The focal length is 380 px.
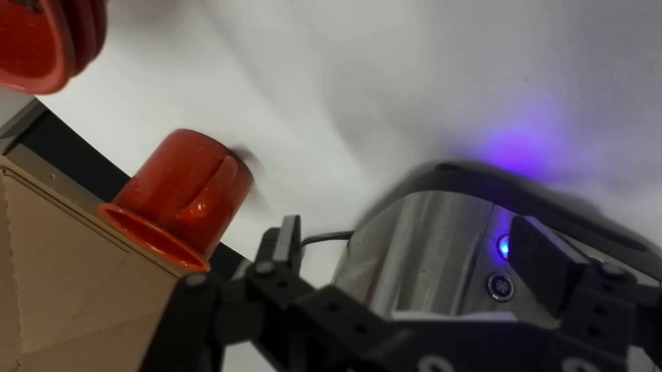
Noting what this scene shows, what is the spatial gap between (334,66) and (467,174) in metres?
0.08

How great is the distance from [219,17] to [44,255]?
2.925 feet

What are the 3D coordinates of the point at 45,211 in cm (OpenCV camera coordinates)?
(-60.5, 5.0, 80.1)

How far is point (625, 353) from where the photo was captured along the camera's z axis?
7.9 centimetres

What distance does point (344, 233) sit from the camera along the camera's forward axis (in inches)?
12.88

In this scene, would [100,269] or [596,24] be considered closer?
[596,24]

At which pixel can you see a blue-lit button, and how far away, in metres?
(503, 246), 0.162 metres

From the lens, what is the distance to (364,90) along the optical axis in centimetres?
18.5

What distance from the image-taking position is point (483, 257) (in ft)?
0.53

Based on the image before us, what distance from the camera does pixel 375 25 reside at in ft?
0.51

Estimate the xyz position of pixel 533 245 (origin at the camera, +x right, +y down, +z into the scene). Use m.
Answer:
(0.076, 0.022, 0.142)

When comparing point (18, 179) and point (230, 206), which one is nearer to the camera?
point (230, 206)

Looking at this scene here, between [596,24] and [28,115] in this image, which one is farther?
[28,115]

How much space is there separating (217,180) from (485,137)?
18.5 cm

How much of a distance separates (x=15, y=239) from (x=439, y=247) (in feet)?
3.11

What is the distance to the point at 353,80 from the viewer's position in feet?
0.60

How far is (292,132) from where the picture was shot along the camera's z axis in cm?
23.9

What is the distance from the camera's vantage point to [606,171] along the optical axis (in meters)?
0.16
